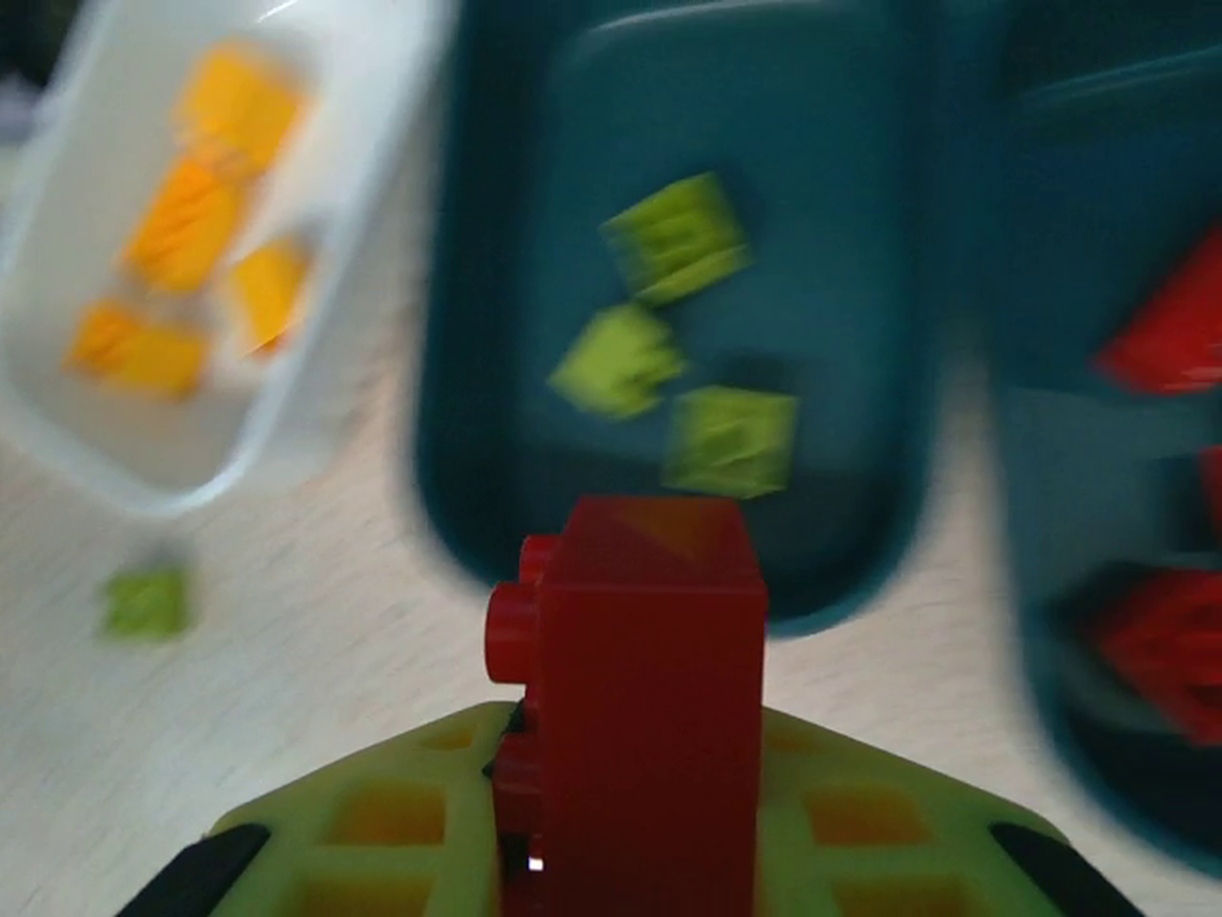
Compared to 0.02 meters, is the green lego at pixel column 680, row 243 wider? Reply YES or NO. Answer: YES
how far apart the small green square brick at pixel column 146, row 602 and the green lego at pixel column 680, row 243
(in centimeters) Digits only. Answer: 28.2
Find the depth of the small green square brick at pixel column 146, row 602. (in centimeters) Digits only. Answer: 33.3
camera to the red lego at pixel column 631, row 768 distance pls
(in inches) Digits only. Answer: 2.2
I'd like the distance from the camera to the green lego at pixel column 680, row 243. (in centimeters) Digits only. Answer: 26.9
